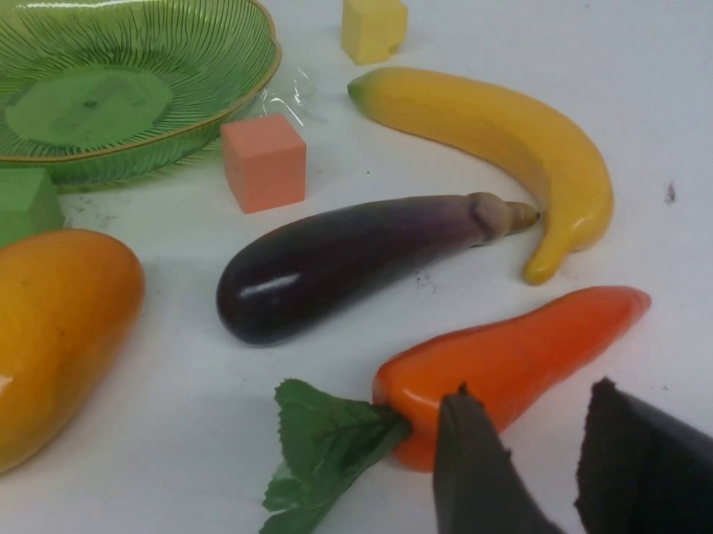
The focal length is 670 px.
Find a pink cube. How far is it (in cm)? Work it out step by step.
Pixel: (265, 147)
Endpoints: (257, 118), (275, 207)
Size in the image = sqrt((275 - 257)^2 + (207 - 118)^2) = 91 px
Physical size: about 4.6 cm
Distance from the camera = focal length * physical size / size in the image = 670 * 4.6 / 91 = 33.9 cm
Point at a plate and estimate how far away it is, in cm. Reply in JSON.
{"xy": [86, 88], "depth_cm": 46.0}
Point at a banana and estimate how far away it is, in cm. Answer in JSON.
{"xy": [446, 108], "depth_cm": 37.6}
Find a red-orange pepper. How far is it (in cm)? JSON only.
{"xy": [513, 355], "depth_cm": 23.9}
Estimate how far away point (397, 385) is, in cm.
22.1
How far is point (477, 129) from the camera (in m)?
0.367
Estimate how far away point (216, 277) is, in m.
0.322
